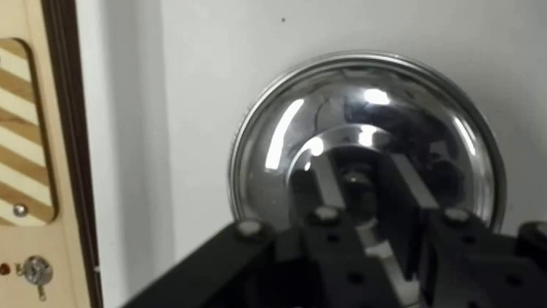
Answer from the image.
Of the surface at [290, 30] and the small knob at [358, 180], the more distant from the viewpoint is the surface at [290, 30].
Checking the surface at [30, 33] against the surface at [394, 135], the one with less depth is the surface at [394, 135].
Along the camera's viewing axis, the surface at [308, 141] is 18.2 cm out.
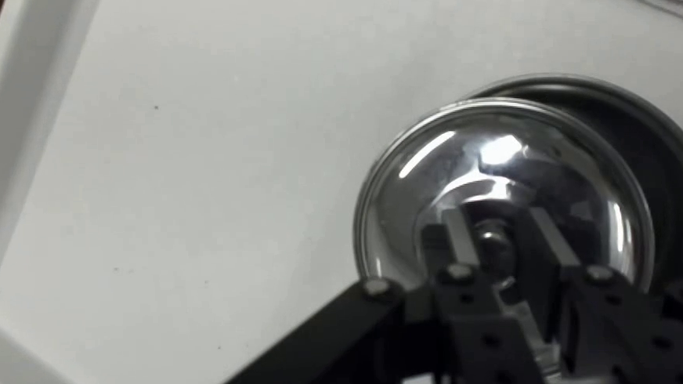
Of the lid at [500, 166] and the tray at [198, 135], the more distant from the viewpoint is the tray.
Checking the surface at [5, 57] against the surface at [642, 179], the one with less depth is the surface at [642, 179].
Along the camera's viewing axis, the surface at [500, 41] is 21.7 cm out.
